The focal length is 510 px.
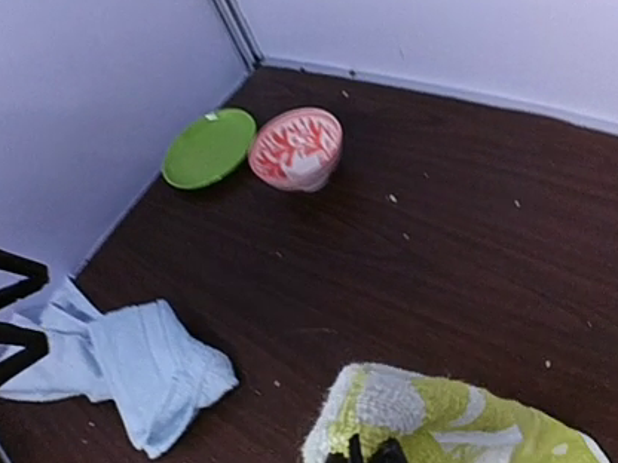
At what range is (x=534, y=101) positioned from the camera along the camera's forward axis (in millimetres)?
567

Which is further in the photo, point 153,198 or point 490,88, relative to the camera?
point 153,198

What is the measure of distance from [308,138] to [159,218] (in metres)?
0.23

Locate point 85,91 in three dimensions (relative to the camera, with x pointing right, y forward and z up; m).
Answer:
(-0.324, 0.656, 0.193)

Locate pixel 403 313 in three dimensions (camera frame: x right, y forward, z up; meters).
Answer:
(0.089, 0.471, -0.079)

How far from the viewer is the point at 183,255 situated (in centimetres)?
61.7

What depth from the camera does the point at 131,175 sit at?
76.7cm

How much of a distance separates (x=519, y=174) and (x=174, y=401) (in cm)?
42.8

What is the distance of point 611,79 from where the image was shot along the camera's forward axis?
1.550 feet

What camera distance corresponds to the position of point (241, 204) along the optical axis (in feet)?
2.09

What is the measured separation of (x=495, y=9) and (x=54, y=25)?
564 mm

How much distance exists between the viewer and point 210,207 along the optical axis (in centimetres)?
65.1

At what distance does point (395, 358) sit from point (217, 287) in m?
0.23

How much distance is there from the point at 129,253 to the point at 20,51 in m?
0.31

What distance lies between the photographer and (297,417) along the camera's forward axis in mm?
447

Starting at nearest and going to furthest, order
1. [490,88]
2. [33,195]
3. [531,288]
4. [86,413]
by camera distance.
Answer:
[531,288] → [86,413] → [490,88] → [33,195]

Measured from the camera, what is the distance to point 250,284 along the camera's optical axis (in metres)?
0.56

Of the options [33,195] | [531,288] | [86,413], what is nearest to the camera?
[531,288]

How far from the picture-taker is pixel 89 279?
0.66m

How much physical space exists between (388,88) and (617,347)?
456 mm

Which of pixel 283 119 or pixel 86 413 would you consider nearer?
pixel 86 413

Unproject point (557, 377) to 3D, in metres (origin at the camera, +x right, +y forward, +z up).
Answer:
(0.208, 0.380, -0.129)
